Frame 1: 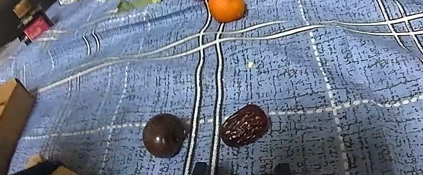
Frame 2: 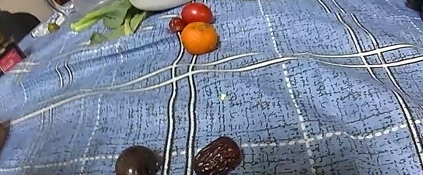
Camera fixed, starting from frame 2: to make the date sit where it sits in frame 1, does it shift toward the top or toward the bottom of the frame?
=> toward the top
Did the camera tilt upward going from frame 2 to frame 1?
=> no
